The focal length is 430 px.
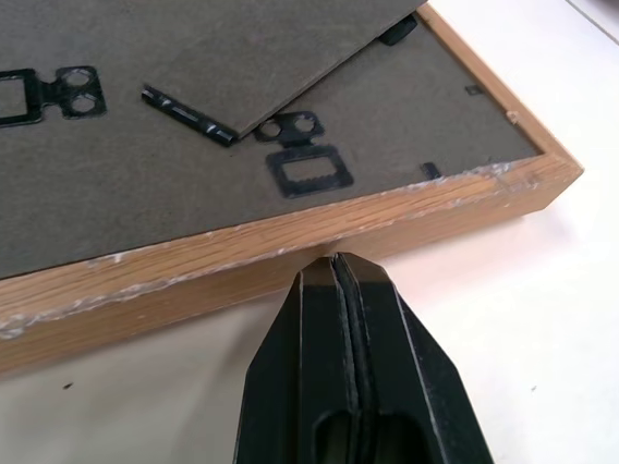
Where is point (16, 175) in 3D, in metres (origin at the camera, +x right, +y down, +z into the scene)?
(-0.062, -0.012, 0.089)

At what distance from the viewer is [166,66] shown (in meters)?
0.120

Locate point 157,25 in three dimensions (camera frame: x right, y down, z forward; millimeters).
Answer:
(-48, -65, 133)

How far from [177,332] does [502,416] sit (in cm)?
8.4

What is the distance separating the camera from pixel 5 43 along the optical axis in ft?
0.368

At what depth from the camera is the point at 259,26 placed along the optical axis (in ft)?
0.438

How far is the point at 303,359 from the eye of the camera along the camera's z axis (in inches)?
2.44

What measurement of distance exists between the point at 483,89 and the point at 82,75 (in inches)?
5.05

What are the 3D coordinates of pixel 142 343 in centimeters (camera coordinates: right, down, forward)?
(-3.9, 2.6, 10.0)

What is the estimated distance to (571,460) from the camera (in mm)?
106

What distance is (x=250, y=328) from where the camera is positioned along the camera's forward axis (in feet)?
0.348

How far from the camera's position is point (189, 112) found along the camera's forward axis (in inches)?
4.40

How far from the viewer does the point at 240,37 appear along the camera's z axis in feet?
0.425

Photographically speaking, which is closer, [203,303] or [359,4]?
[203,303]

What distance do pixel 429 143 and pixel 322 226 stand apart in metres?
0.052

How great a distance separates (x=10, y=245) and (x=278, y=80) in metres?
0.080

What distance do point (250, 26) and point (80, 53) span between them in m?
0.050

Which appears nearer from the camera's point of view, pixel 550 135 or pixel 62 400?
pixel 62 400

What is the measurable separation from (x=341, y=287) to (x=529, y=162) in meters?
0.080

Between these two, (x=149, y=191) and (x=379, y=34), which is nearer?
(x=149, y=191)

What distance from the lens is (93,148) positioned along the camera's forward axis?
3.93 inches
